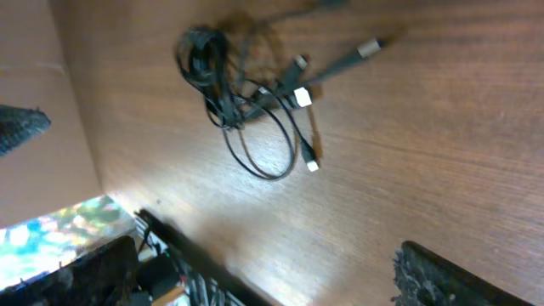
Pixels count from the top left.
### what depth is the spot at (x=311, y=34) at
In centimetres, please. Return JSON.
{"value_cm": 21.4}

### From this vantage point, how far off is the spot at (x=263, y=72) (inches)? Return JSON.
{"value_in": 10.2}

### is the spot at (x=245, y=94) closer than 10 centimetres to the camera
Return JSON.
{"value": false}

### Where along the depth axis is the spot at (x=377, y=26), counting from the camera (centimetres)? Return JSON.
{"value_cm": 17.9}

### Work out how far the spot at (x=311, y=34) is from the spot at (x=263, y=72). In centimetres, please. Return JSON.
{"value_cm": 6.2}

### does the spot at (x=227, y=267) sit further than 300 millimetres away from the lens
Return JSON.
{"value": true}

